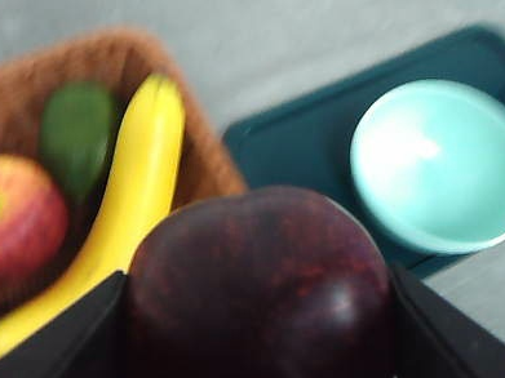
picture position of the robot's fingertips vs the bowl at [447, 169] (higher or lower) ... Lower
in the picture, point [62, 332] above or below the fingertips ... Below
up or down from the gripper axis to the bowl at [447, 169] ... Down
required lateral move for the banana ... Left
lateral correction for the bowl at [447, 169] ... Right: 139 millimeters
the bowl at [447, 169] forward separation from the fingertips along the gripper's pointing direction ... 301 millimeters
